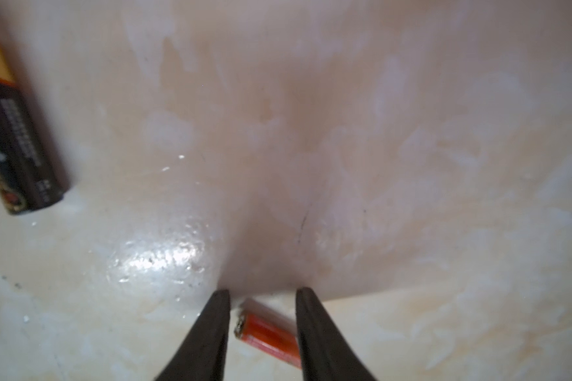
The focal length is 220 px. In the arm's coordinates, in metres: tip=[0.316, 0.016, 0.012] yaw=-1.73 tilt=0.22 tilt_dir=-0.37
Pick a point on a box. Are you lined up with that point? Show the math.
Box: pixel (2, 124)
Where the gripper would land: (261, 301)
Gap right in the picture ~ -0.077 m
Gap up in the picture ~ 0.073 m
Picture right, in the arm's axes = (cos(yaw), sin(yaw)) = (cos(-1.73), sin(-1.73)) = (-0.159, -0.987)
Picture up, in the arm's axes = (-sin(yaw), cos(yaw)) = (0.987, -0.159)
Move = gap right * picture right + gap up * picture up = -0.077 * (-0.159, -0.987) + 0.073 * (0.987, -0.159) = (0.084, 0.064) m
Goal = tip + move = (0.316, 0.016) + (0.084, 0.064) = (0.400, 0.080) m
Distance to move = sqrt(0.084**2 + 0.064**2) = 0.106 m
Lined up (within 0.02 m)? 0.106 >= 0.02, so no
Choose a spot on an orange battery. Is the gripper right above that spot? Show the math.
Orange battery: pixel (267, 335)
Where the gripper would land: (261, 301)
Gap right in the picture ~ 0.002 m
Gap up in the picture ~ -0.013 m
Picture right, in the arm's axes = (cos(yaw), sin(yaw)) = (cos(-1.73), sin(-1.73)) = (-0.159, -0.987)
Picture up, in the arm's axes = (-sin(yaw), cos(yaw)) = (0.987, -0.159)
Move = gap right * picture right + gap up * picture up = 0.002 * (-0.159, -0.987) + (-0.013) * (0.987, -0.159) = (-0.013, 0.000) m
Goal = tip + move = (0.316, 0.016) + (-0.013, 0.000) = (0.303, 0.016) m
Distance to move = sqrt((-0.013)**2 + 0.000**2) = 0.013 m
Lined up (within 0.02 m)? 0.013 < 0.02, so yes
